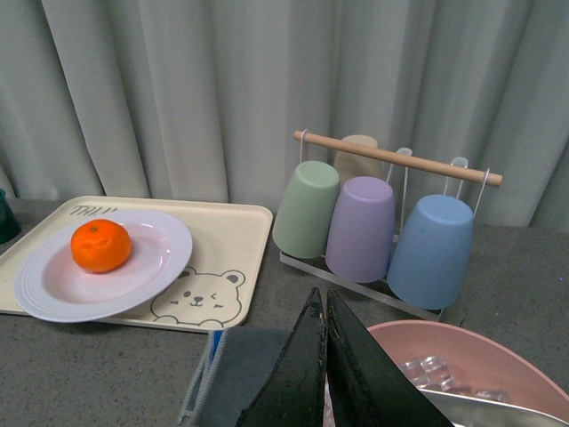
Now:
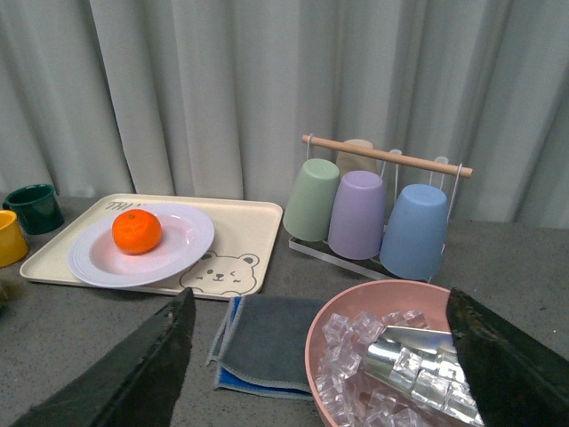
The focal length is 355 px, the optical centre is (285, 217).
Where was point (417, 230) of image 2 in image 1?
[436, 254]
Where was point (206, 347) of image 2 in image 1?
[179, 397]
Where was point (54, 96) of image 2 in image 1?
[0, 84]
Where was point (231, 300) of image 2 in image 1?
[210, 335]
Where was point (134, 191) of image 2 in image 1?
[103, 193]
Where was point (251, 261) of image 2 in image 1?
[235, 279]
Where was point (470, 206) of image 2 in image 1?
[483, 209]
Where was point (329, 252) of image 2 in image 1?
[326, 269]
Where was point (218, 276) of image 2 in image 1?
[196, 299]
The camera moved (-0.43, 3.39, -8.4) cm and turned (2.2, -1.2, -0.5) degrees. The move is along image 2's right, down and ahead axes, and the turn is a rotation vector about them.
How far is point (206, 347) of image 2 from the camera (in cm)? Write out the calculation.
In image 1: (179, 397)
Lens distortion: small
With the camera's turn undone = (179, 397) rotated by (-2.2, 1.2, 0.5) degrees = (183, 412)
Shift in y = 412 - 347 = 65 px
Pixels from centre = 412 - 217 = 195 px
Depth = (focal length · move down - pixels from centre · move ahead) / shift = (355 · 3.39 - 195 · (-8.4)) / 65 = (1203.45 - (-1638)) / 65 = 2841.45 / 65 = 43.7 cm
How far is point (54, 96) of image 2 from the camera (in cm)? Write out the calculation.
In image 1: (0, 84)
Lens distortion: small
With the camera's turn undone = (0, 84) rotated by (-2.2, 1.2, 0.5) degrees = (17, 99)
Shift in x = 17 - 54 = -37 px
Pixels from centre = 17 - 285 = -268 px
Depth = (focal length · move right - pixels from centre · move ahead) / shift = (355 · (-0.43) - (-268) · (-8.4)) / (-37) = (-152.65 - 2251.2) / (-37) = -2403.85 / (-37) = 65.0 cm
